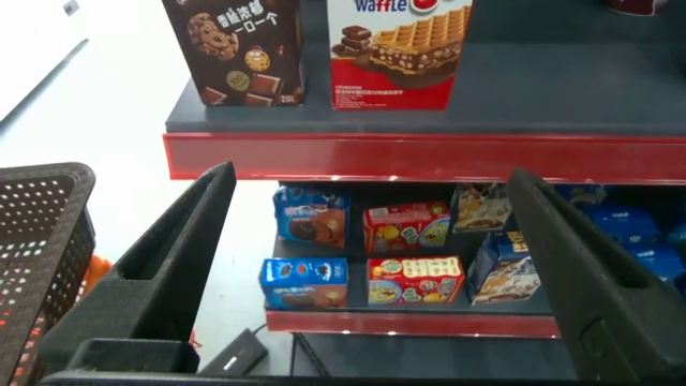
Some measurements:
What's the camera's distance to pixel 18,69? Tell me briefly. Roughly 146.9 cm.
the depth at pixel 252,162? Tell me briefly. Roughly 28.7 cm from the viewpoint.
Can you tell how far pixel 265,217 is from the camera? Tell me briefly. About 123.9 cm from the camera.
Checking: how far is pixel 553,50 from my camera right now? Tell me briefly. Roughly 36.0 cm from the viewpoint.
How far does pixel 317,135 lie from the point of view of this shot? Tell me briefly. 27.4 cm from the camera.
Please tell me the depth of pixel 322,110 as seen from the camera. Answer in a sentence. I'd say 28.8 cm.
